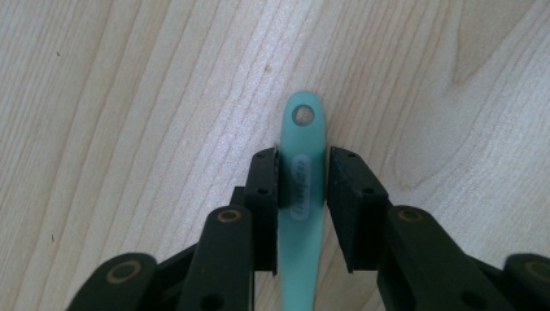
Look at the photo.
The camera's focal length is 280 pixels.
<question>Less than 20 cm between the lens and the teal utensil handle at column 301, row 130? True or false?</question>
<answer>true</answer>
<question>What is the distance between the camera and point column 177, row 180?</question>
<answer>11.7 cm</answer>
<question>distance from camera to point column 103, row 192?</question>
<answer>12.0 cm</answer>
